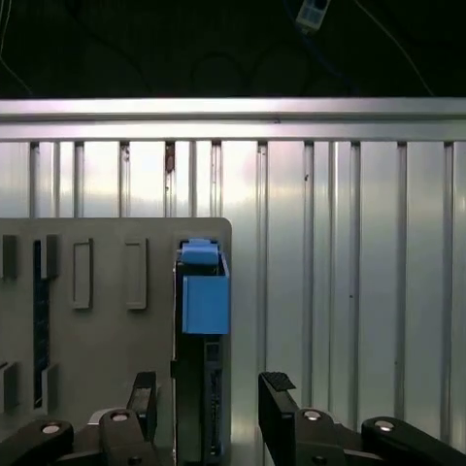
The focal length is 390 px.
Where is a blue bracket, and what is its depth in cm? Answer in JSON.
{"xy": [204, 291], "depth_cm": 17.4}
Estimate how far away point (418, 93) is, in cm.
105.4
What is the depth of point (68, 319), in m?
0.329
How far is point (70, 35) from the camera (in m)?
1.092
